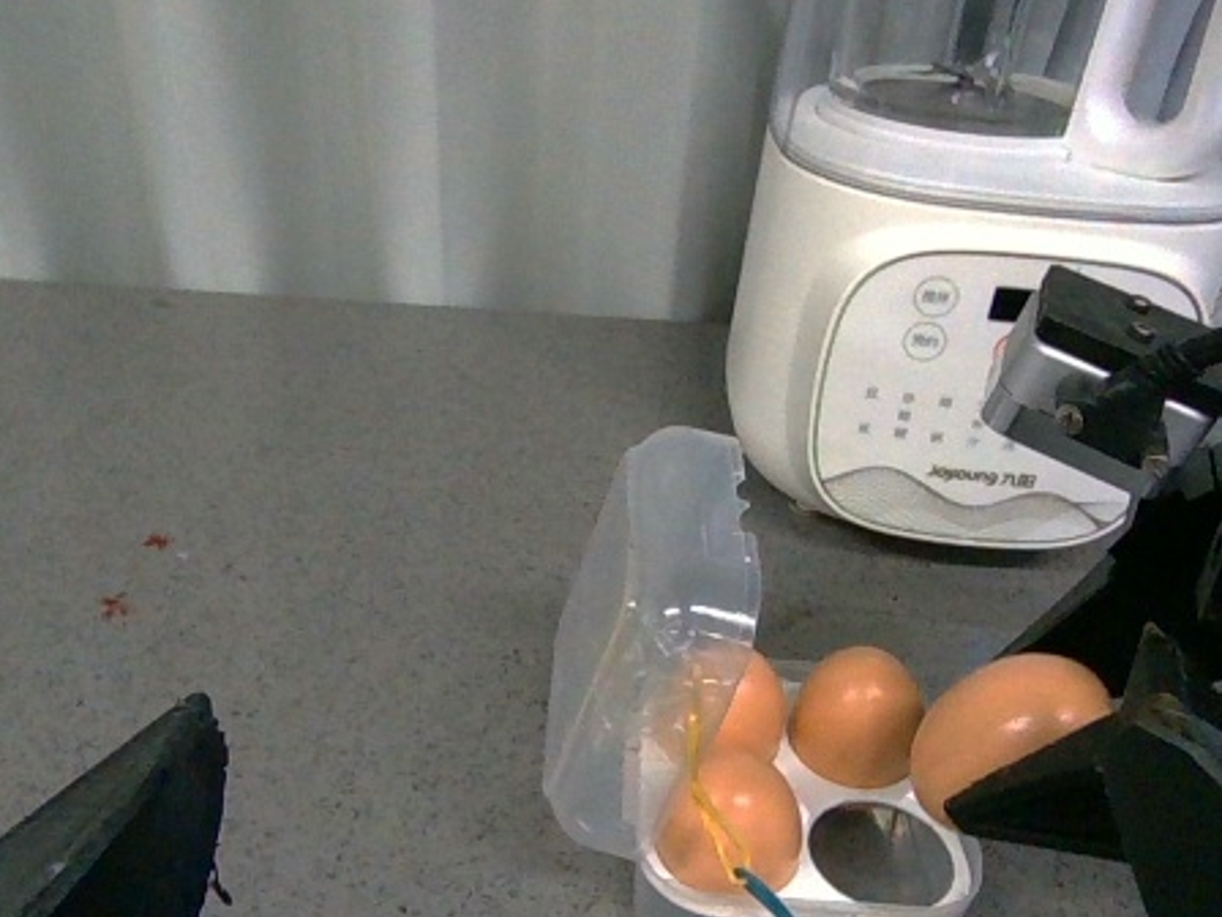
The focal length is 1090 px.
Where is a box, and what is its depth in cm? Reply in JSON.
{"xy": [669, 585], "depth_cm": 23.8}
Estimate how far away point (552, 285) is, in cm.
72.8
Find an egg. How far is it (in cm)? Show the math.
Location: (1021, 702)
Edge pixels: (912, 780), (1081, 665)
Apparent span = √((1081 − 912)² + (780 − 665)²) = 204 px
Real span ≈ 5.5 cm
Depth = focal length × real span / apparent span = 1090 × 5.5 / 204 = 29.4 cm
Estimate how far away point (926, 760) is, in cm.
29.6
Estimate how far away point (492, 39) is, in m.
0.648
